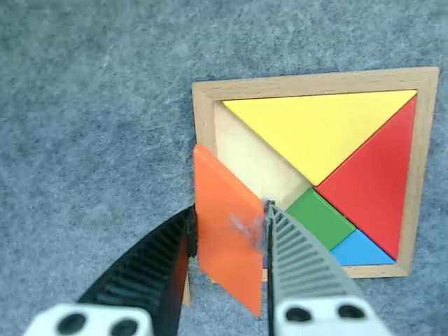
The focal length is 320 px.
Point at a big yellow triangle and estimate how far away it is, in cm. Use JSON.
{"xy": [315, 131], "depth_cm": 16.4}
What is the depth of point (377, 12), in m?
0.155
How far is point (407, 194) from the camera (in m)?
0.175
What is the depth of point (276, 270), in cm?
9.2
